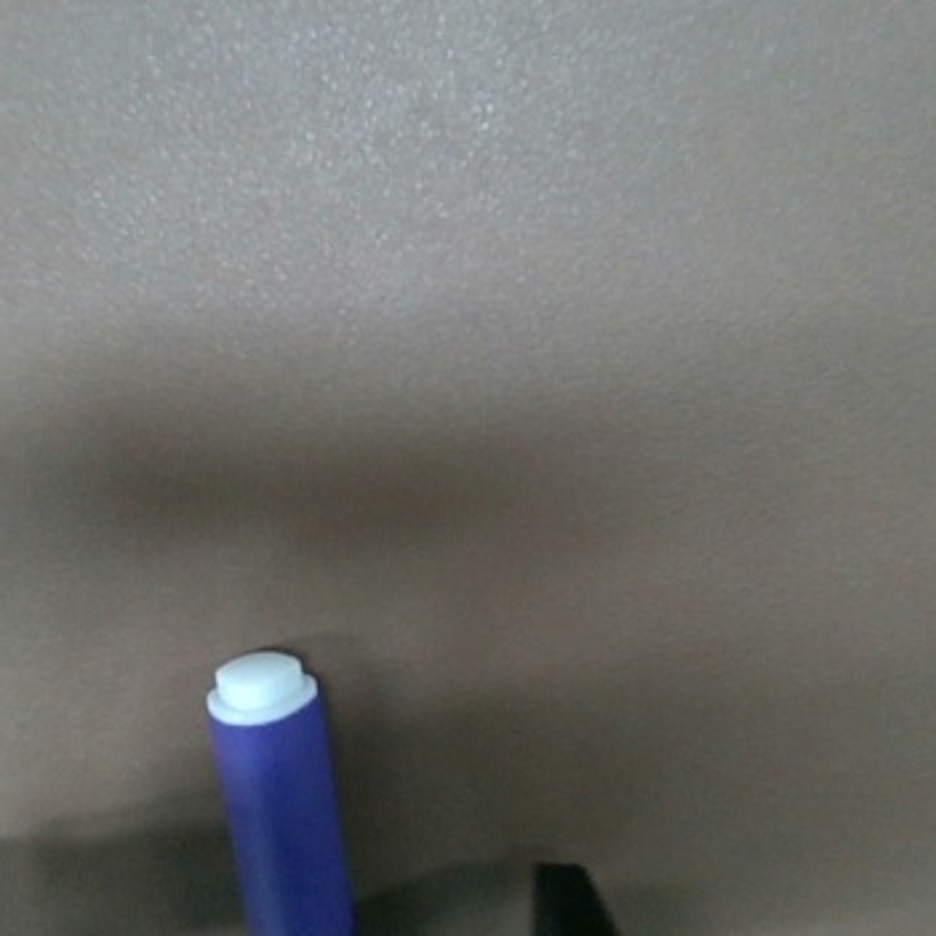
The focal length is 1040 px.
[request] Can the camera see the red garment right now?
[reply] No.
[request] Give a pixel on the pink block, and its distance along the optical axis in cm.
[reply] No pink block in this image.
[request] How far apart are the jaw tips and the purple pen at (294, 910)? No need to be exact.
[reply] 3 centimetres.
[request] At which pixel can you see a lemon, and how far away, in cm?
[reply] Not visible.
